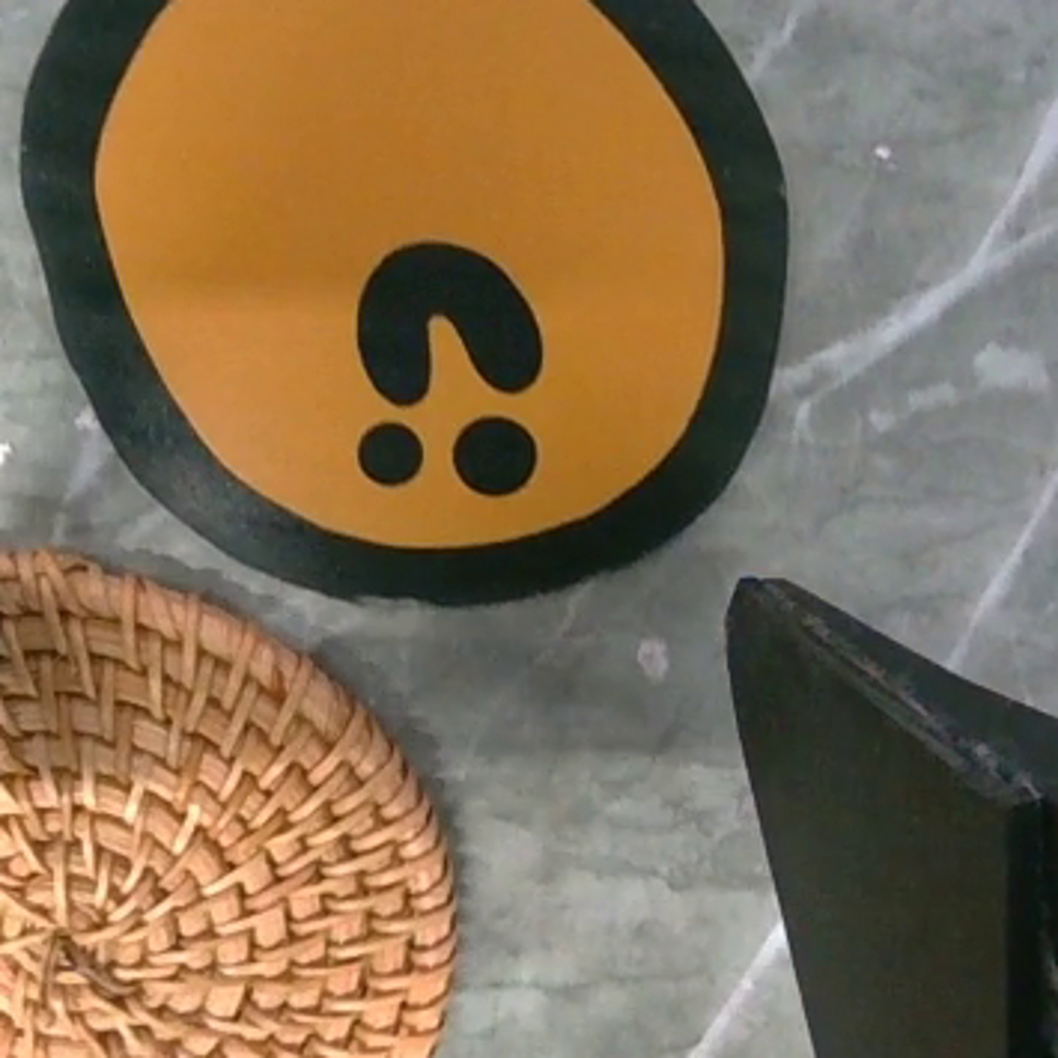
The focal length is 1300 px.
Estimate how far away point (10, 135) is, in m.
0.147
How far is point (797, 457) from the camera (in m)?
0.154
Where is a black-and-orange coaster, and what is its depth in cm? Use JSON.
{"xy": [403, 180], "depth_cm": 14.6}
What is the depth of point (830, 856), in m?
0.114
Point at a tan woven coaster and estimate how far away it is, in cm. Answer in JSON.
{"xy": [174, 990], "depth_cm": 16.8}
